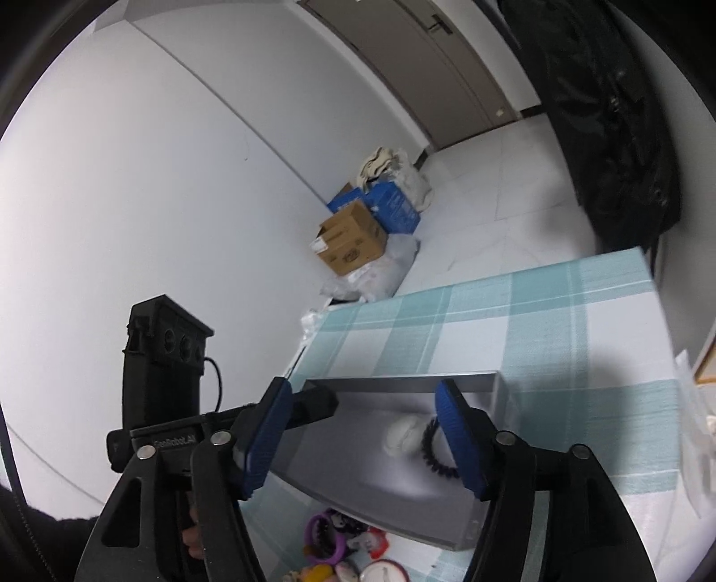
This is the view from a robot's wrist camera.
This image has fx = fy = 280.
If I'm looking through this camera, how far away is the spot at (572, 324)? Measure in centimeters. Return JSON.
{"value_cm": 16.9}
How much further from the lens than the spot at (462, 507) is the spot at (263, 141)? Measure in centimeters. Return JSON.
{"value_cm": 95.9}
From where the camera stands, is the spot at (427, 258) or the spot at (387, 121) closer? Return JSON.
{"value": "spot at (427, 258)"}
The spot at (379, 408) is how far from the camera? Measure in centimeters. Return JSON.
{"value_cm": 23.9}
